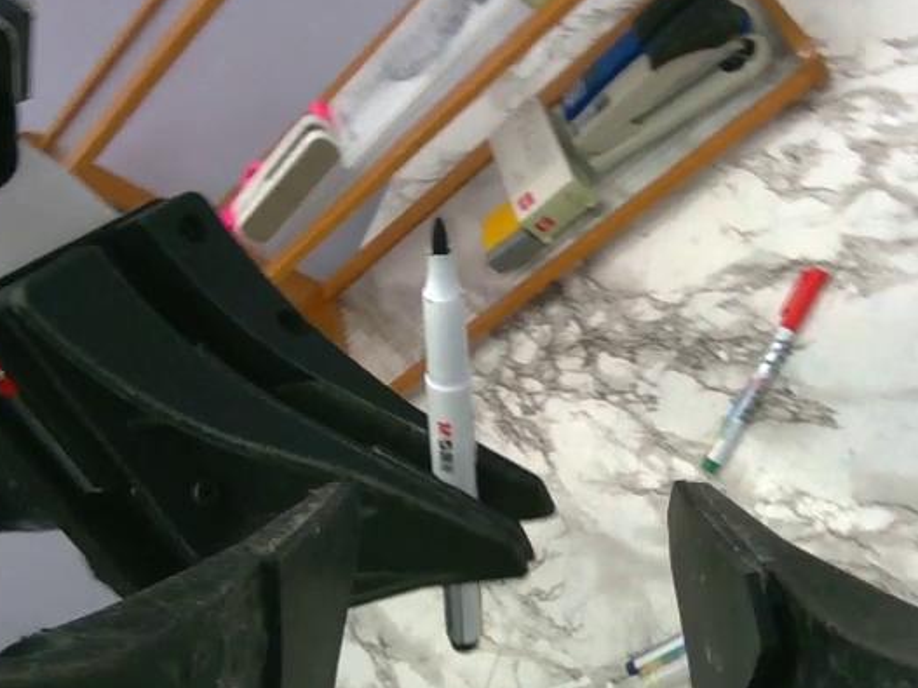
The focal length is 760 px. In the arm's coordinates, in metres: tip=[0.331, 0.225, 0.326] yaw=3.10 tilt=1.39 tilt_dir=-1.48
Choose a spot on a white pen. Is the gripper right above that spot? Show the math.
White pen: pixel (445, 321)
Where the gripper would land: (908, 662)
Gap right in the image ~ -0.018 m
Gap up in the image ~ 0.045 m
Image right, in the arm's axes = (cos(yaw), sin(yaw)) = (cos(3.10), sin(3.10)) = (-0.999, 0.042)
Image up, in the arm's axes = (-sin(yaw), cos(yaw)) = (-0.042, -0.999)
Move = gap right * image right + gap up * image up = -0.018 * (-0.999, 0.042) + 0.045 * (-0.042, -0.999) = (0.016, -0.046) m
New position = tip + move = (0.331, 0.225) + (0.016, -0.046) = (0.347, 0.179) m
Length of the move = sqrt(0.016**2 + (-0.046)**2) = 0.049 m
Lined up (within 0.02 m)? 0.049 >= 0.02, so no
